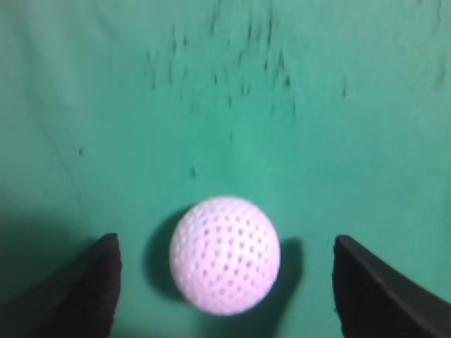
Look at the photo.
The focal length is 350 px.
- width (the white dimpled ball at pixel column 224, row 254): 4.1 cm
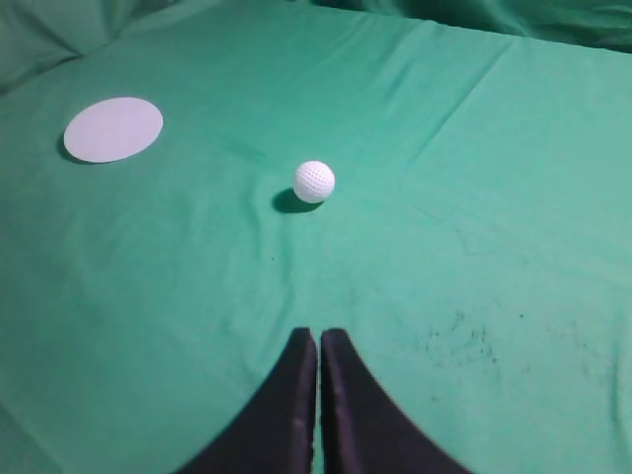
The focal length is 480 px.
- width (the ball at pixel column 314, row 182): 4.0 cm
